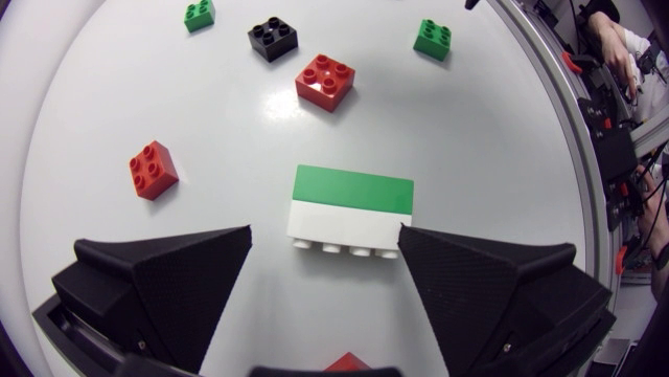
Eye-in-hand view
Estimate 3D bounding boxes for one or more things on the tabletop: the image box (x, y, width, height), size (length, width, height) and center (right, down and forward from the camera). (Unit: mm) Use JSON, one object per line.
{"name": "red toy brick", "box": [325, 352, 45, 20], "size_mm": [27, 15, 18], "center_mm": [11, 110, 121]}
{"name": "red toy brick", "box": [130, 140, 49, 60], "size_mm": [34, 33, 22], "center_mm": [-134, -10, 138]}
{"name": "red toy brick", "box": [295, 54, 60, 58], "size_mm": [34, 34, 23], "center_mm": [-6, -73, 158]}
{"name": "black toy brick", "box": [248, 17, 50, 45], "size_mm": [35, 33, 23], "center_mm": [-52, -125, 167]}

